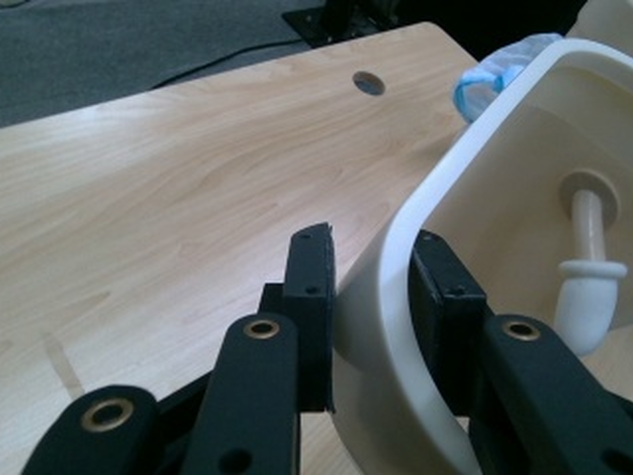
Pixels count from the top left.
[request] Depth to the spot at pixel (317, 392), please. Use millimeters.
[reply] 80 millimeters
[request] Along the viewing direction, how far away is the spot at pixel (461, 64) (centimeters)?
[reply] 70.4 centimeters
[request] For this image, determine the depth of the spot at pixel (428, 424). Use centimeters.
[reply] 7.2 centimeters
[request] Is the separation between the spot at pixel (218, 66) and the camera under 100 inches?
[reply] Yes
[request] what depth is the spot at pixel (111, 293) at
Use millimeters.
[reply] 347 millimeters
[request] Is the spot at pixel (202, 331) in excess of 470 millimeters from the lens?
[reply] No
